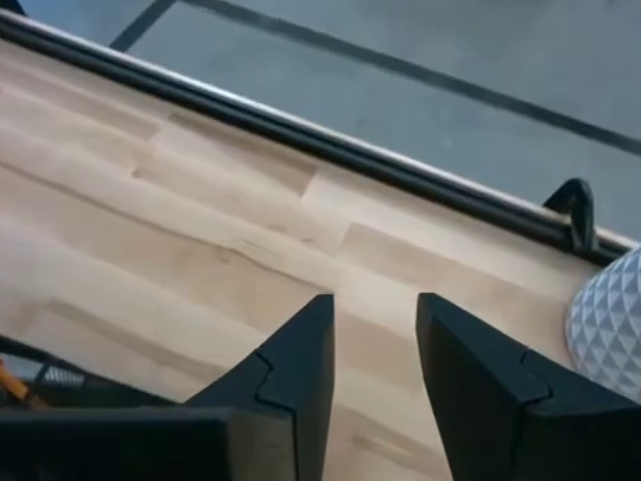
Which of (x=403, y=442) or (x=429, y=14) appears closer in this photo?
(x=403, y=442)

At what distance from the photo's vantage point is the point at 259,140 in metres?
0.481

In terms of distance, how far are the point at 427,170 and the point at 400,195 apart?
37 mm

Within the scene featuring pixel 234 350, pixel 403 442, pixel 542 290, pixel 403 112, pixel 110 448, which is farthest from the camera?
pixel 403 112

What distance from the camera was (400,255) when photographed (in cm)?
42.5

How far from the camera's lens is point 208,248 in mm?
422

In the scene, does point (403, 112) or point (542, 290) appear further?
point (403, 112)

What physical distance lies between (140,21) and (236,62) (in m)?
0.455

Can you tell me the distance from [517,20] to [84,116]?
2.012m

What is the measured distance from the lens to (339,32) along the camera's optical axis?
1.875m

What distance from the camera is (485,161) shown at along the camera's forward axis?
157.4 centimetres

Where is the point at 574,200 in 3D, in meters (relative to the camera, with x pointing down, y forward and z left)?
(-0.039, 0.425, -0.246)

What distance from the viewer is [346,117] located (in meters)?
1.656

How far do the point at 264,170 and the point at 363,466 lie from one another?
0.936 ft

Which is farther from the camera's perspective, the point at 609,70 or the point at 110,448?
the point at 609,70

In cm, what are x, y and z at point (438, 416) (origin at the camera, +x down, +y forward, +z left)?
(3.6, 9.1, -2.4)

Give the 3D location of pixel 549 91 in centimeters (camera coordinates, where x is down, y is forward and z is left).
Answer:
(-59.2, 174.9, -91.0)

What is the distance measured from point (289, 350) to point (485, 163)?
64.15 inches

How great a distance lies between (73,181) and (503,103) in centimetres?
164.6

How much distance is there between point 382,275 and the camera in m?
0.415

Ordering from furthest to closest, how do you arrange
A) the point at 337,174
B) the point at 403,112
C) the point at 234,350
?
the point at 403,112 → the point at 337,174 → the point at 234,350

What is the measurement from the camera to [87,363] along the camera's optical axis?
0.371m

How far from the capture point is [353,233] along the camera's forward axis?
1.424 feet
